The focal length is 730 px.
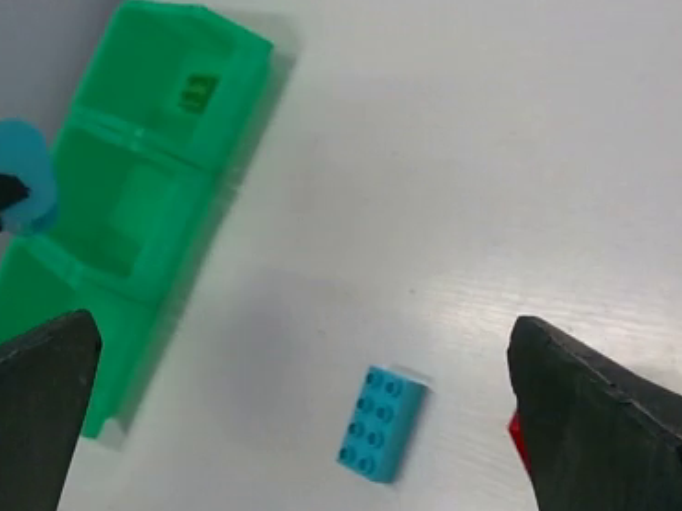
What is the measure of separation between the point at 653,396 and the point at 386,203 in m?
0.408

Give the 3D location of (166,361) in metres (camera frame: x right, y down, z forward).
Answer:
(-0.147, 0.089, 0.605)

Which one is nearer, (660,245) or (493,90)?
(660,245)

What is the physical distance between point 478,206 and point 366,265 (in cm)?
9.0

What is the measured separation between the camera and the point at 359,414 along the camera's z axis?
0.446 m

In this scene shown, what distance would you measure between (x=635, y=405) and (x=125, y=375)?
565mm

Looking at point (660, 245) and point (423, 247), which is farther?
point (423, 247)

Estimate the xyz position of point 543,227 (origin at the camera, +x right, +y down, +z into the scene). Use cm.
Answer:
(11.9, -1.7, 42.6)

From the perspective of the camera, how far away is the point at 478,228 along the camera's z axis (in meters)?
0.453

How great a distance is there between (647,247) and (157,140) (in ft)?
1.243

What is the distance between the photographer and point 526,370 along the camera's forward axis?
13.8 cm

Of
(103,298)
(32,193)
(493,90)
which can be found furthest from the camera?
(103,298)

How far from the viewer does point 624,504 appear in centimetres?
9.3

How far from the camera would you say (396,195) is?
50.1 cm

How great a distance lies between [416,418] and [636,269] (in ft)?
0.509

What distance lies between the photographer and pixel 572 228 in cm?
41.5

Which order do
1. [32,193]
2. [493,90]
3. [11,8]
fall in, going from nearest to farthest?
[32,193] → [493,90] → [11,8]

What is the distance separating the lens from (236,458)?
1.725ft

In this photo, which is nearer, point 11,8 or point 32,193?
point 32,193

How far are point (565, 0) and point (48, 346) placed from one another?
1.399 ft

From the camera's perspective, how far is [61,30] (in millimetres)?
828

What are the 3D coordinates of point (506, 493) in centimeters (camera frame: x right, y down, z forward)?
(9.0, 12.9, 39.6)

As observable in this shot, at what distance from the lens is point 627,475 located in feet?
0.301
